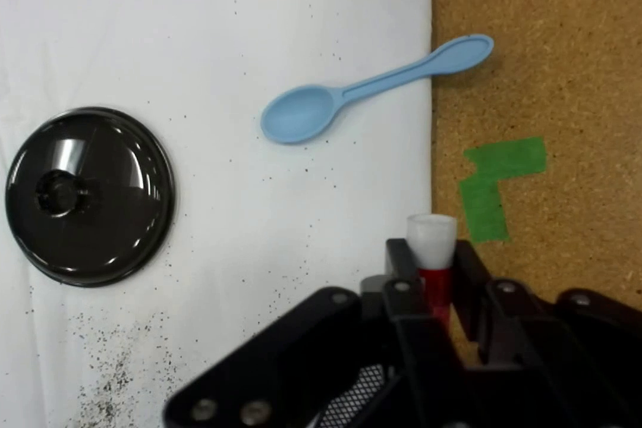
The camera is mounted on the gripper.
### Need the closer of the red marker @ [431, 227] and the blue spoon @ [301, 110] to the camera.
The red marker

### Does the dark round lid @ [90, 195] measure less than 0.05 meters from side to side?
No

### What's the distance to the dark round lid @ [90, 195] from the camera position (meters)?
Around 0.286 meters

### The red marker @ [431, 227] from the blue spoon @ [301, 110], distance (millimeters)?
Around 151 millimeters

